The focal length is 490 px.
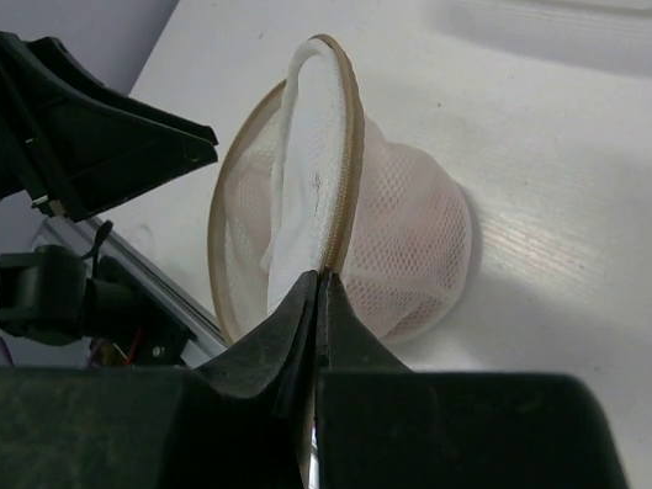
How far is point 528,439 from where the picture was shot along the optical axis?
31 millimetres

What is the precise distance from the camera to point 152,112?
1.052 ft

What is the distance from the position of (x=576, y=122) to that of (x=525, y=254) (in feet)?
0.355

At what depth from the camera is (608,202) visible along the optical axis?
1.089 feet

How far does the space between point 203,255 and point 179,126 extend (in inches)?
9.48

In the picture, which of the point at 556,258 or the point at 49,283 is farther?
the point at 49,283

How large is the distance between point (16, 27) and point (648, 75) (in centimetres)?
72.3

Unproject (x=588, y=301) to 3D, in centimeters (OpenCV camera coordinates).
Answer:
(17.8, 3.8, 32.4)

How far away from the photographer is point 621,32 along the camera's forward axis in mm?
354

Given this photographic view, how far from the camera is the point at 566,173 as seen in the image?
1.156 feet

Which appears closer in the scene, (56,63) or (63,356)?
(56,63)

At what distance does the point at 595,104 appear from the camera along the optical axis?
352 millimetres

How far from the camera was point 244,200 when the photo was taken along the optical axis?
1.165 feet

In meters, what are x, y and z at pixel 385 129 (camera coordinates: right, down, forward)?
(0.056, -0.108, 0.452)

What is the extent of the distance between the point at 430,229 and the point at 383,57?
0.802 feet

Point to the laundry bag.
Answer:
[417,239]

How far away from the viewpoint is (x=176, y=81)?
2.180ft

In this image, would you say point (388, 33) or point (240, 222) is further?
point (388, 33)
